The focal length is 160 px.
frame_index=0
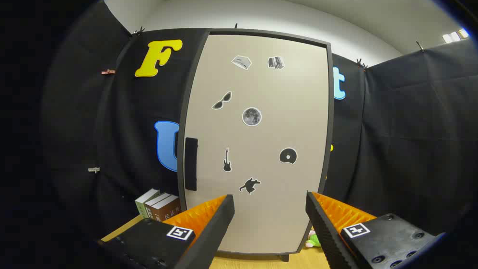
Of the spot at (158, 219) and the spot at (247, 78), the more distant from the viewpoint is the spot at (158, 219).
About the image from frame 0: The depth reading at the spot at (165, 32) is 77.5 centimetres.
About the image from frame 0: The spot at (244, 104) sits 35.8 centimetres from the camera.
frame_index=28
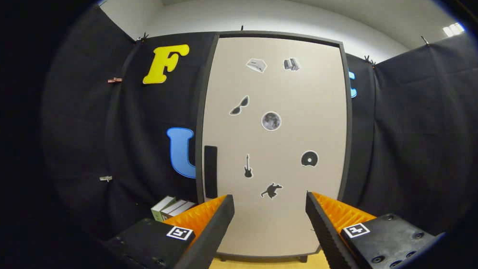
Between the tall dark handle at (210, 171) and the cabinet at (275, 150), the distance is 15.7 centimetres.
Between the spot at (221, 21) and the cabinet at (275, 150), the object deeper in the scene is the spot at (221, 21).
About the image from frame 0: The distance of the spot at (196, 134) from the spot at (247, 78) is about 19.7 centimetres.
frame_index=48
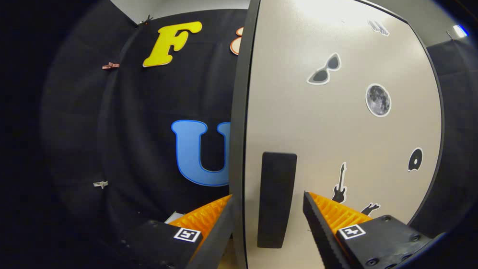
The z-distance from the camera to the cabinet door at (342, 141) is 15.1 centimetres.
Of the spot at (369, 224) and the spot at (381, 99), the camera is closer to the spot at (369, 224).
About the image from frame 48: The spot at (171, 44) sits 60.0 centimetres from the camera.
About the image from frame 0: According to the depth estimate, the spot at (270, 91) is 35.4 centimetres from the camera.
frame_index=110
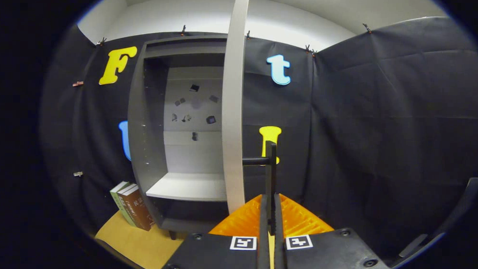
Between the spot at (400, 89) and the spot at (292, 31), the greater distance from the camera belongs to the spot at (292, 31).
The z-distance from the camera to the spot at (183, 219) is 59.7 centimetres.
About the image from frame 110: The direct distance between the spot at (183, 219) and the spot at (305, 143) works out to 87.6 centimetres.
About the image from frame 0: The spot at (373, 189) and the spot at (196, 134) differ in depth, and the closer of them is the spot at (196, 134).
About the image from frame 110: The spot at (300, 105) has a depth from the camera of 92.2 centimetres.
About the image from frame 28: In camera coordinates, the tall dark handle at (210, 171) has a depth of 35.1 centimetres.
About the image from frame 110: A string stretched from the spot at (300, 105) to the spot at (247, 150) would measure 46.4 centimetres.
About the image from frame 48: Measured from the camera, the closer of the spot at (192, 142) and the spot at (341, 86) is the spot at (341, 86).
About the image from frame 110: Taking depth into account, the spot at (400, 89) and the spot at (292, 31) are 96.9 centimetres apart.
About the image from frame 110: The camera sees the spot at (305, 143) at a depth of 95.0 centimetres.
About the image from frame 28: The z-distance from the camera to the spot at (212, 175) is 35.0 centimetres.
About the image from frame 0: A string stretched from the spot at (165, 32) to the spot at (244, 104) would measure 100.1 centimetres.
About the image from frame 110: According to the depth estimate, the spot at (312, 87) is 93.0 centimetres from the camera.
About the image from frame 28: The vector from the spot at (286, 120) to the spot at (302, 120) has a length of 3.7 centimetres.
